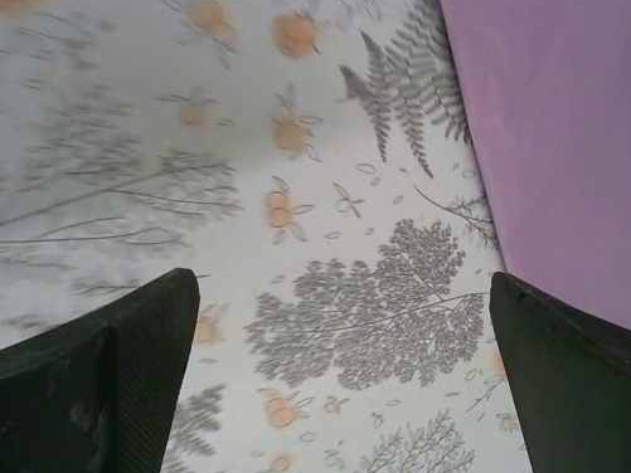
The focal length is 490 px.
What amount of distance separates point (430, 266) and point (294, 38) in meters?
0.130

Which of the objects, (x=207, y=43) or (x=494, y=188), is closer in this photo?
(x=207, y=43)

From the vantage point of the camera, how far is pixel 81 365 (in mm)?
87

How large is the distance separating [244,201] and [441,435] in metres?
0.170

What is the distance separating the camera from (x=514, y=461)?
295 mm

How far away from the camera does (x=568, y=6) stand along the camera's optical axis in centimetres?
26.3

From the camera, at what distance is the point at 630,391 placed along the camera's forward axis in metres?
0.074

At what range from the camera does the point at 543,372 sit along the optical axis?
106mm

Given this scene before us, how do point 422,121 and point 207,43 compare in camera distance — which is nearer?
point 207,43

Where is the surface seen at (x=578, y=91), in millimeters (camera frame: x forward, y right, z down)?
(272, 151, -84)

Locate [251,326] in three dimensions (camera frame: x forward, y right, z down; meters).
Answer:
(0.228, -0.029, 0.041)

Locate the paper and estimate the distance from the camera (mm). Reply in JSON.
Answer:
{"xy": [595, 105], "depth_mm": 278}

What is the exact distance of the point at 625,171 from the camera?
293 mm

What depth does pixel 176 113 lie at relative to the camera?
0.204 metres

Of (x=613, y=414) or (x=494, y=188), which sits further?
(x=494, y=188)

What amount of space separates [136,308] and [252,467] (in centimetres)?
15.7

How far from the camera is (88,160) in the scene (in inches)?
7.73
